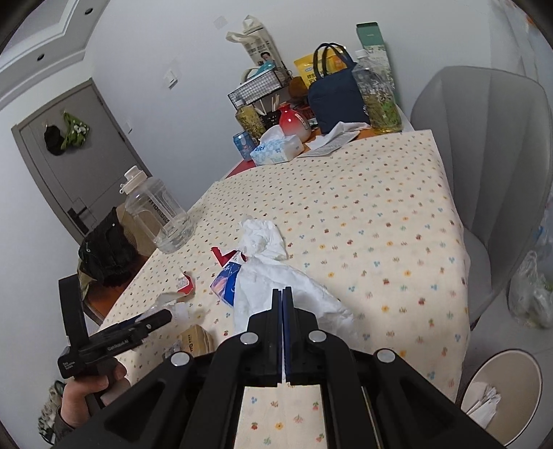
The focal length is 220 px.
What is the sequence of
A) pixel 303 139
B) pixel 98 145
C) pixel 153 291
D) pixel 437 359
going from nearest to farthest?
1. pixel 437 359
2. pixel 153 291
3. pixel 303 139
4. pixel 98 145

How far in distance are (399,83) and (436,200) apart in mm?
751

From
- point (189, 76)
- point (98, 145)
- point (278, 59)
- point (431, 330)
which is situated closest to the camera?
point (431, 330)

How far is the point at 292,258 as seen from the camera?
0.303 meters

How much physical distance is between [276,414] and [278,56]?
1.119 metres

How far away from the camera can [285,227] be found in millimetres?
369

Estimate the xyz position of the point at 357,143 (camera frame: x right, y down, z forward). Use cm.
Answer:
(19.6, -19.9, 49.0)

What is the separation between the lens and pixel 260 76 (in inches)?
30.24

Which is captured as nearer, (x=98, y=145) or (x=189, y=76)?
(x=189, y=76)

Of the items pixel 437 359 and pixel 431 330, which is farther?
pixel 431 330

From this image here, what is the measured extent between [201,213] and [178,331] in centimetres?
39.0

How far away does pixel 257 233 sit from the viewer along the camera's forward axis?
354 millimetres

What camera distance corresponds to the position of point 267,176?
59.0 centimetres

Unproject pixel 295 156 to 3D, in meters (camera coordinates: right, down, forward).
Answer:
(0.052, -0.194, 0.611)

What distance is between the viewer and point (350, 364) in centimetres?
6.0

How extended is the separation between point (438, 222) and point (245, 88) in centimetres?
90.5

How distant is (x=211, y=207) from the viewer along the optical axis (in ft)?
2.003

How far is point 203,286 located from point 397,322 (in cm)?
29.5

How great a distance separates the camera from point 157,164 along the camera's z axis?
160.4cm

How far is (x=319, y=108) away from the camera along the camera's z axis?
1.989 feet

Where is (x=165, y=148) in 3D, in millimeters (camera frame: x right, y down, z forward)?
(-830, -578, 1451)

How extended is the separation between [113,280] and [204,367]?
821 mm

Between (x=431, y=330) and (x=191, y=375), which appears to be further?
(x=431, y=330)
